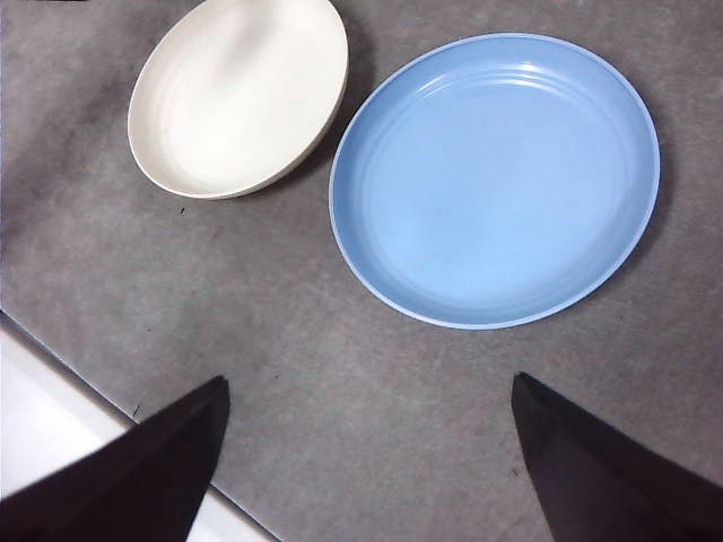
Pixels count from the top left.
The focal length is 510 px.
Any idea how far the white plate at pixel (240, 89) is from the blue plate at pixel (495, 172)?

about 227 millimetres

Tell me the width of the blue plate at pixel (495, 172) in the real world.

about 197 millimetres

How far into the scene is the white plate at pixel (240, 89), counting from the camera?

about 425 millimetres

